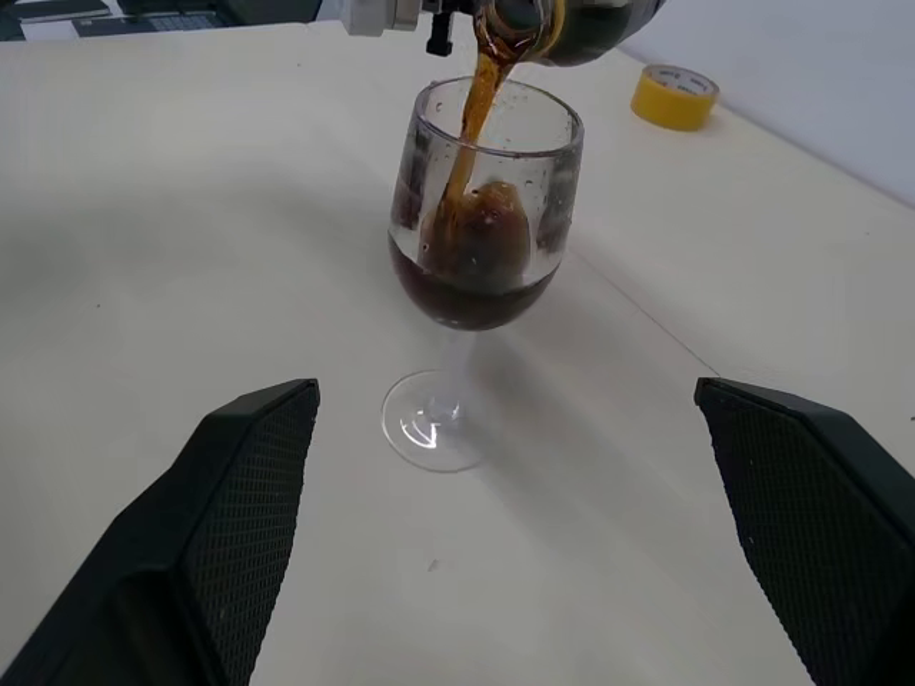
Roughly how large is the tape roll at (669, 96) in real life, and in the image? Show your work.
Real size ≈ 8.8 cm
Endpoints: (637, 85), (710, 110)
Size in the image = √((710 - 637)² + (110 - 85)²) = 77 px
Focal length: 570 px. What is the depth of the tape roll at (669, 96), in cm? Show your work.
Depth = focal length · real size / size in the image = 570 · 8.8 / 77 = 65.1 cm
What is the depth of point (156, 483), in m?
0.066
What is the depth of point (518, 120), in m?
0.215
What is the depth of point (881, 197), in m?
0.607
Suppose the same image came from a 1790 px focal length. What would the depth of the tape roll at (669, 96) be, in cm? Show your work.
Depth = focal length · real size / size in the image = 1790 · 8.8 / 77 = 204.6 cm
